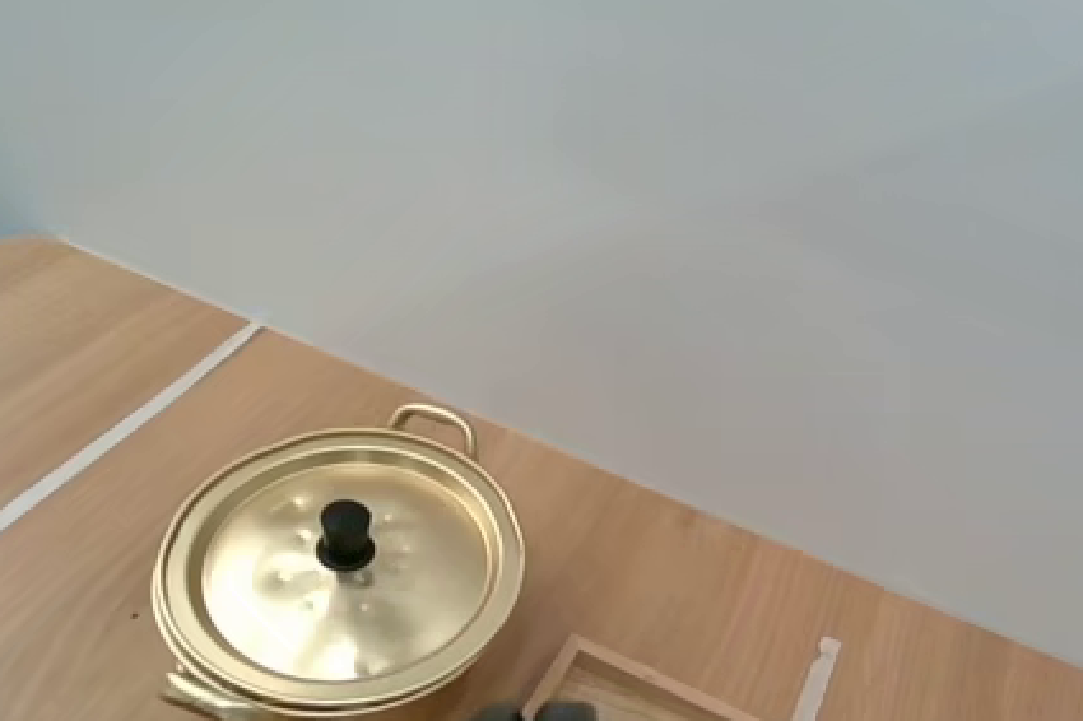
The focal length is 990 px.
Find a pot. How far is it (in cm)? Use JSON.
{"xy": [342, 597], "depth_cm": 45.1}
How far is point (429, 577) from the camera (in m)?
0.47
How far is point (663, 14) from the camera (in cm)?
45.3
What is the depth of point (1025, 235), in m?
0.45
